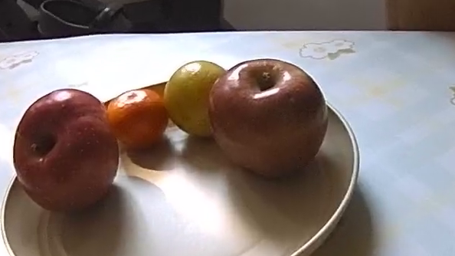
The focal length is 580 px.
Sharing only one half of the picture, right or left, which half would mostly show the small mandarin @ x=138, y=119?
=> left
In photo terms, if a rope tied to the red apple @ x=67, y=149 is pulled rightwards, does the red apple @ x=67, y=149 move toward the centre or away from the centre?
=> toward the centre
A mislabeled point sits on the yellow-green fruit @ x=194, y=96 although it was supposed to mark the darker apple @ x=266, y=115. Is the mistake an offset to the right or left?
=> left
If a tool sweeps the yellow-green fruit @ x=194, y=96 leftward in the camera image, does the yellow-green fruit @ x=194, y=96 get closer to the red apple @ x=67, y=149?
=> yes
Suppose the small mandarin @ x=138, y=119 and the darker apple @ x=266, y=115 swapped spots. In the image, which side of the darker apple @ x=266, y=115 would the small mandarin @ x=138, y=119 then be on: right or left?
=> right
